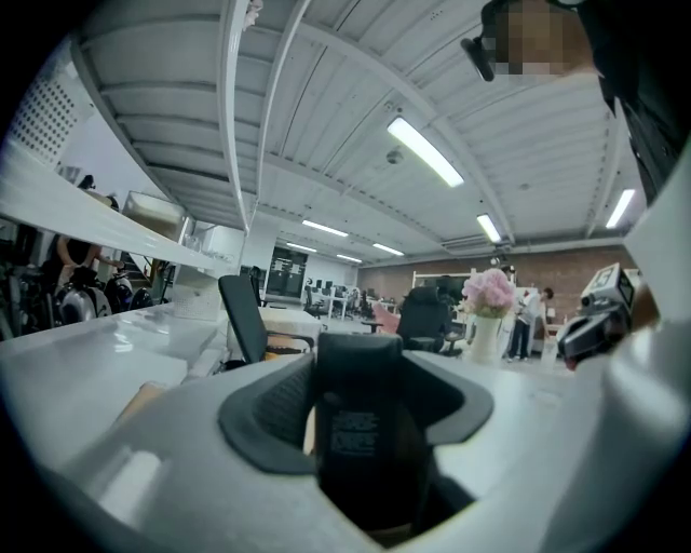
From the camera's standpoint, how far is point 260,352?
27.08 inches

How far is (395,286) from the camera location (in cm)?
525.3

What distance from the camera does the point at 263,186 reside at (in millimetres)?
2927

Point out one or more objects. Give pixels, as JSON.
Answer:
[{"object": "remote control", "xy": [366, 432]}]

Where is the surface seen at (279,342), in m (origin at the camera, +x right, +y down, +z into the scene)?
(-0.676, 0.621, 1.318)

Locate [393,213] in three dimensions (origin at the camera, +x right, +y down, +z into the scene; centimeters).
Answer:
(85.0, -132.2, 337.2)

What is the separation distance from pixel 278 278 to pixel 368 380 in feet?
17.07

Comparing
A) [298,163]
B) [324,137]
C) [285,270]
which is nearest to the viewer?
[324,137]

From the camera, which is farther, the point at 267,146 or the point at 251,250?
the point at 251,250

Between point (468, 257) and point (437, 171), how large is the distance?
142.94 inches

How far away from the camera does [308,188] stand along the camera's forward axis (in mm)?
2952

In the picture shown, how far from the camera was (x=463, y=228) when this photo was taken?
3508 millimetres

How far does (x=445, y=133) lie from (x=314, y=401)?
2142mm

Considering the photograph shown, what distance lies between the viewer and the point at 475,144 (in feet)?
4.56

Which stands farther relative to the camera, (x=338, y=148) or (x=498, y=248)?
(x=498, y=248)

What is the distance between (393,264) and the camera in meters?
5.35

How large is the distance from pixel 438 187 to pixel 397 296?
11.566 feet

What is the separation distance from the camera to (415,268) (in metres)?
5.11
